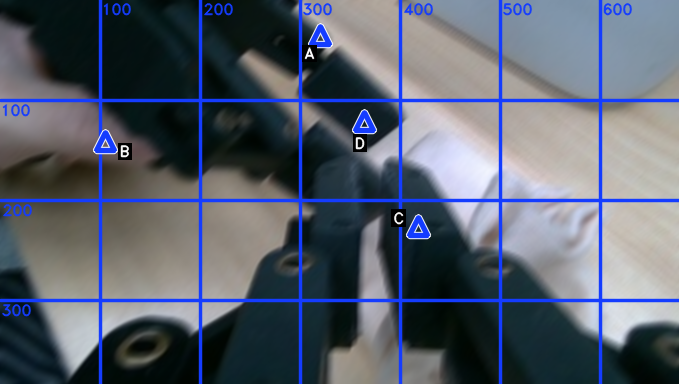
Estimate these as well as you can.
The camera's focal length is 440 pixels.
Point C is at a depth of 71 mm.
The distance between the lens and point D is 180 mm.
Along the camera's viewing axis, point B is 133 mm out.
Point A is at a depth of 164 mm.
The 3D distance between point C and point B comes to 107 mm.
